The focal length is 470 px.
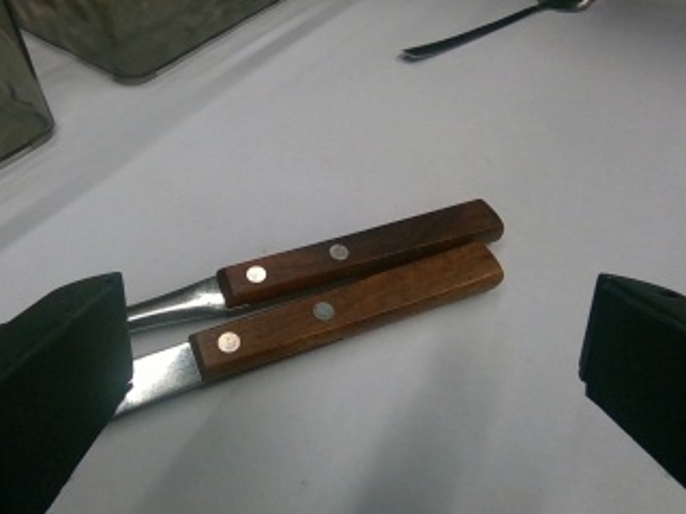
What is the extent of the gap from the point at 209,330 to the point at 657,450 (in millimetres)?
99

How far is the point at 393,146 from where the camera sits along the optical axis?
0.200 meters

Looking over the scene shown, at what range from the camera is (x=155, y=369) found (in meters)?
0.121

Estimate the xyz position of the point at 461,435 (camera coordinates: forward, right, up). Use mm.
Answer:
(130, 32, -49)

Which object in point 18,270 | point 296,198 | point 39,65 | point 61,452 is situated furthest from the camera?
point 39,65

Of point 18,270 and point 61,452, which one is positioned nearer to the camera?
point 61,452

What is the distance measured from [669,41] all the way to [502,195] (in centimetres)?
21.2

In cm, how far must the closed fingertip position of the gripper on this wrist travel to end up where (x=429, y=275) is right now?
4.2

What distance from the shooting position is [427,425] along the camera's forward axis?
0.426ft

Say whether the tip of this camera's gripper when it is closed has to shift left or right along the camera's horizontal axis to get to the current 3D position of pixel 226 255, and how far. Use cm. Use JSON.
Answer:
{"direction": "left", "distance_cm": 4.1}

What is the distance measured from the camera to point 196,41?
0.213 m

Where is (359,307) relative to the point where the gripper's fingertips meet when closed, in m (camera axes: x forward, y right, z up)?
(0.023, 0.002, -0.007)

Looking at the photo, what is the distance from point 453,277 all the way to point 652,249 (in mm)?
93

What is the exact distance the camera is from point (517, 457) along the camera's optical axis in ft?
0.422

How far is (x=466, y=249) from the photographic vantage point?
156mm

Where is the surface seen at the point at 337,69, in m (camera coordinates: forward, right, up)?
(0.229, -0.003, 0.092)

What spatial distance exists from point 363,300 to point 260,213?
53 mm

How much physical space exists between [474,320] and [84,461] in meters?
0.118

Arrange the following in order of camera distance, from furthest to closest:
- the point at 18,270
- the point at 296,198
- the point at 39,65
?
the point at 39,65 → the point at 296,198 → the point at 18,270

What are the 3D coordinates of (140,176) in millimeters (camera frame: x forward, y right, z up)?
(167, -75, 30)

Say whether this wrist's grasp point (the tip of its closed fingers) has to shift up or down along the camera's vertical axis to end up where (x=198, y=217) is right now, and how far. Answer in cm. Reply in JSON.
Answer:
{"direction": "up", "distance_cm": 2.1}

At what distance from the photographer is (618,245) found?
0.607 ft

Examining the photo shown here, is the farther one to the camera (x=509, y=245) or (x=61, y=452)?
(x=509, y=245)

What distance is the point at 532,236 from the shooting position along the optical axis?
0.591 feet

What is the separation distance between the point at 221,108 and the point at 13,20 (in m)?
0.078

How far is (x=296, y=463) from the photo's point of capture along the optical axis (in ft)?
0.387

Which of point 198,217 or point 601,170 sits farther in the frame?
point 601,170
